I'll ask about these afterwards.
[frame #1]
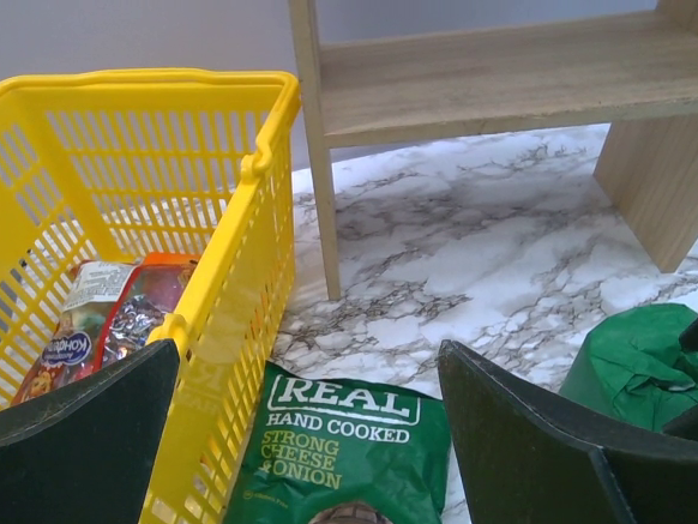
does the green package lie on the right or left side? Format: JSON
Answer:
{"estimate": "right"}
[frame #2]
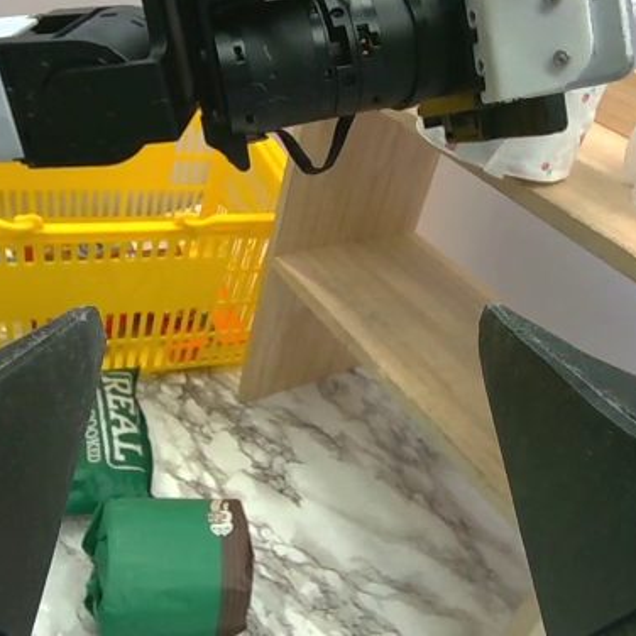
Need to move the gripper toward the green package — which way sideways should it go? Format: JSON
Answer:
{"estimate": "left"}
